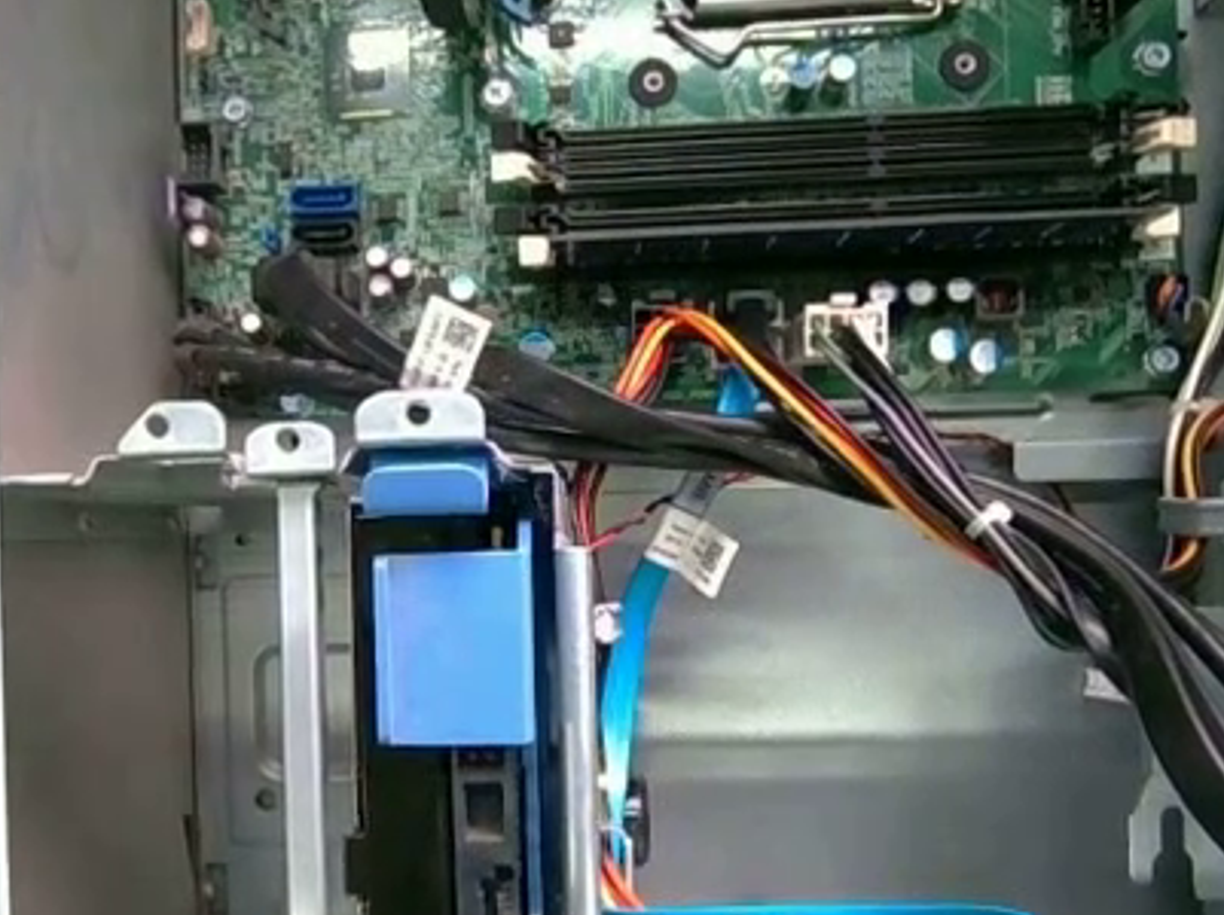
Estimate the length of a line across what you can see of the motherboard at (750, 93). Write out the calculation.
Real size ≈ 24.4 cm
Edges: (181, 93), (1182, 93)
Size in pixels = 1182 - 181 = 1001 px
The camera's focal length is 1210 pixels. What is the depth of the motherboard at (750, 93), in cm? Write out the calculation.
Depth = focal length · real size / size in pixels = 1210 · 24.4 / 1001 = 29.5 cm
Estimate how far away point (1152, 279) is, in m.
0.28
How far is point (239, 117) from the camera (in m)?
0.30
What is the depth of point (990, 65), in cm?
28.8
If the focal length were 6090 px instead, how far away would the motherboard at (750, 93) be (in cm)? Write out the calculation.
Depth = focal length · real size / size in pixels = 6090 · 24.4 / 1001 = 148.4 cm
